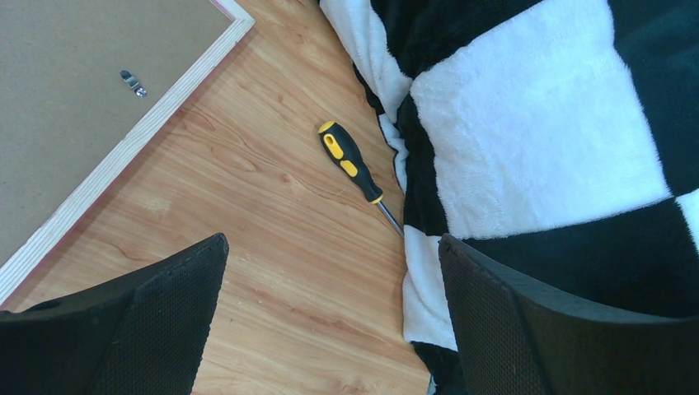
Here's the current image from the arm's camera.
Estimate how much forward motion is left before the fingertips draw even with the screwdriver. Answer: about 18.9 centimetres
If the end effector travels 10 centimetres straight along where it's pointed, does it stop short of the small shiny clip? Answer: yes
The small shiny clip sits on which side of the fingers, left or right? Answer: left
